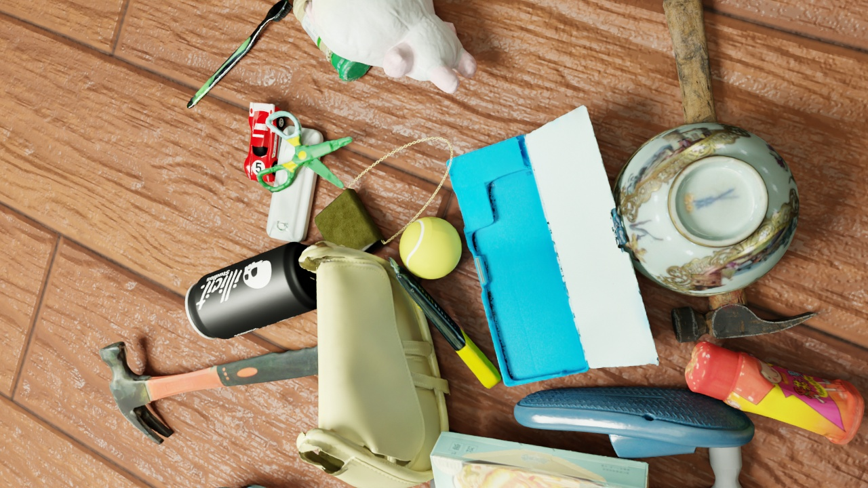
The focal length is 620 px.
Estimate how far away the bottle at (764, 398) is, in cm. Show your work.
Opposite edges: (690, 357), (862, 418)
Physical size ≈ 16.2 cm
Apparent size = √((862 - 690)² + (418 - 357)²) = 182 px
Distance from the camera = focal length · physical size / apparent size = 620 · 16.2 / 182 = 55.2 cm
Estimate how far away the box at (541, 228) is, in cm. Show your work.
Opposite edges: (516, 136), (580, 373)
Physical size ≈ 24.3 cm
Apparent size = √((580 - 516)² + (373 - 136)²) = 245 px
Distance from the camera = focal length · physical size / apparent size = 620 · 24.3 / 245 = 61.5 cm
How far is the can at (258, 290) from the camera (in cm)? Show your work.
Opposite edges: (187, 316), (314, 274)
Physical size ≈ 15.2 cm
Apparent size = √((314 - 187)² + (316 - 274)²) = 134 px
Distance from the camera = focal length · physical size / apparent size = 620 · 15.2 / 134 = 70.3 cm
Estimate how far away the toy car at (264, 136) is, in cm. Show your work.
Opposite edges: (264, 103), (256, 180)
Physical size ≈ 9.2 cm
Apparent size = √((264 - 256)² + (180 - 103)²) = 77 px
Distance from the camera = focal length · physical size / apparent size = 620 · 9.2 / 77 = 74.1 cm
